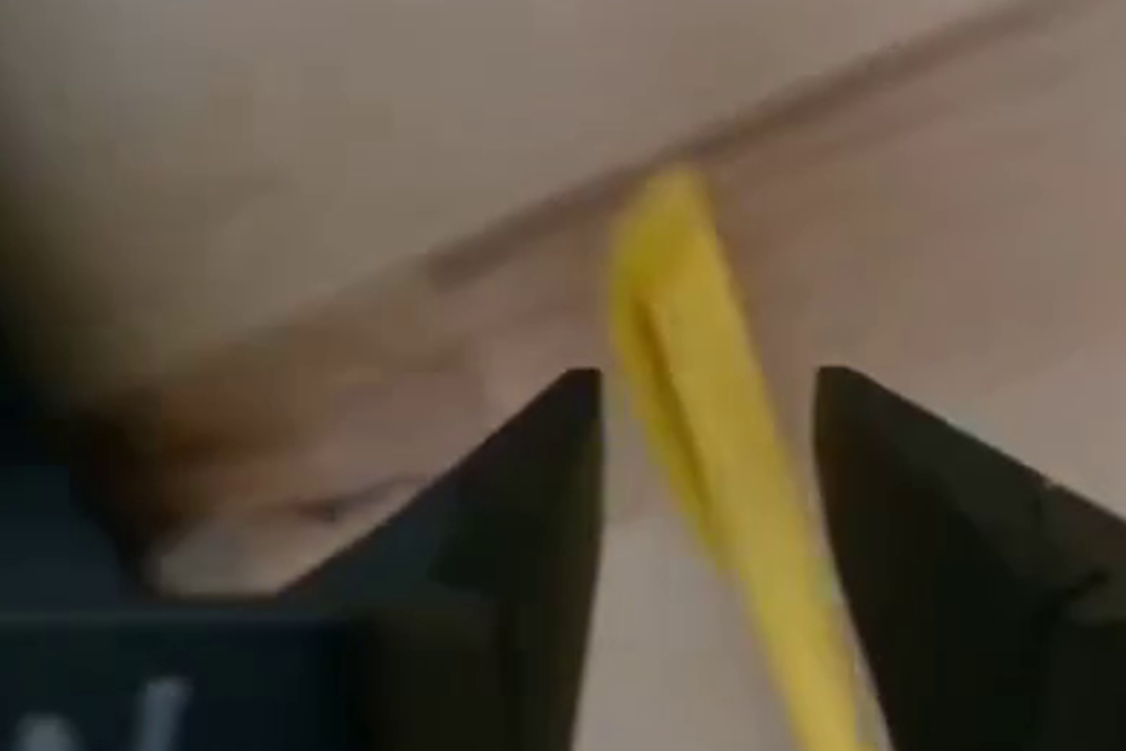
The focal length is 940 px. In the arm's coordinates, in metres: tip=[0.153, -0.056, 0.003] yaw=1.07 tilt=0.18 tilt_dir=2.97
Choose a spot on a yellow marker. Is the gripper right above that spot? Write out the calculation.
Yellow marker: at (717, 483)
Where the gripper would land: (715, 381)
Gap right in the picture ≈ 0.001 m
Gap up in the picture ≈ -0.014 m
Picture right, in the arm's axes = (cos(yaw), sin(yaw)) = (cos(1.07), sin(1.07)) = (0.480, 0.877)
Picture up, in the arm's axes = (-sin(yaw), cos(yaw)) = (-0.877, 0.480)
Move = gap right · picture right + gap up · picture up = 0.001 · (0.480, 0.877) + (-0.014) · (-0.877, 0.480) = (0.013, -0.006) m
Goal = tip + move = (0.153, -0.056) + (0.013, -0.006) = (0.166, -0.062) m
Length of the move = √(0.013² + (-0.006)²) = 0.014 m
Lined up (within 0.02 m)? 0.014 < 0.02, so yes
